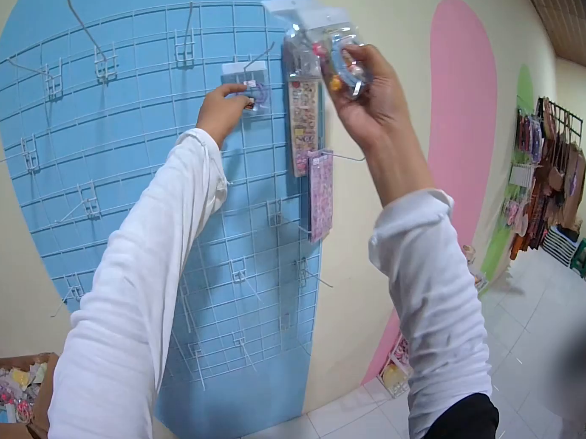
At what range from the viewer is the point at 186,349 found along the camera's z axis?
598mm

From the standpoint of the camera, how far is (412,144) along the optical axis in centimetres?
21.4

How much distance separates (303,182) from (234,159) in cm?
16.4

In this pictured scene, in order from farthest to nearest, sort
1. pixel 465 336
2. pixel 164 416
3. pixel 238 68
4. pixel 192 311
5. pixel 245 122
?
pixel 164 416 > pixel 192 311 > pixel 245 122 > pixel 238 68 > pixel 465 336

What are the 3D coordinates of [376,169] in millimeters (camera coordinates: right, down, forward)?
(78, -46, 231)

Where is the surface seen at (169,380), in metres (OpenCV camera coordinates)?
(-0.355, 0.486, 0.609)

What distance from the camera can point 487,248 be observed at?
140.2 cm

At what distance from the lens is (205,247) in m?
0.516

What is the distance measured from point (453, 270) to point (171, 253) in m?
0.262

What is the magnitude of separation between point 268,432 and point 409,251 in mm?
1408

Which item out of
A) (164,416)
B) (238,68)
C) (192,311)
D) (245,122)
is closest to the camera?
(238,68)

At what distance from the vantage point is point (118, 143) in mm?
356

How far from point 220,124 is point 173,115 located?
16.1cm

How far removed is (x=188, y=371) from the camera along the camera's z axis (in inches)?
24.73

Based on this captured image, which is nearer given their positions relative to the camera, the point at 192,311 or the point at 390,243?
the point at 390,243

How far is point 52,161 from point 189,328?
50.0cm

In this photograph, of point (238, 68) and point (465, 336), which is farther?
point (238, 68)

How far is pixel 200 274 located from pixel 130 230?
0.358m

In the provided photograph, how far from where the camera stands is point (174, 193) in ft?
0.775

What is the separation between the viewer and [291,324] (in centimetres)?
74.0

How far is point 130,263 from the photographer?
0.181 meters

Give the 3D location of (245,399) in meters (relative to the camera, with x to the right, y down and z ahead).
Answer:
(-0.161, 0.687, 0.816)
